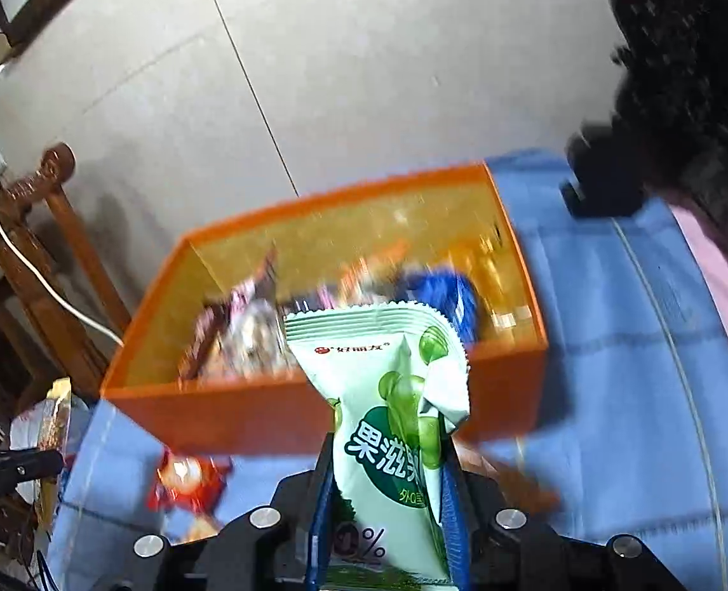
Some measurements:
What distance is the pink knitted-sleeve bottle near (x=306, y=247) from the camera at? I'd need a view that shows the pink knitted-sleeve bottle, and this one doesn't.
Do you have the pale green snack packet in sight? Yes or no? Yes.
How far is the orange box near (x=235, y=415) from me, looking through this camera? 25.3 cm.
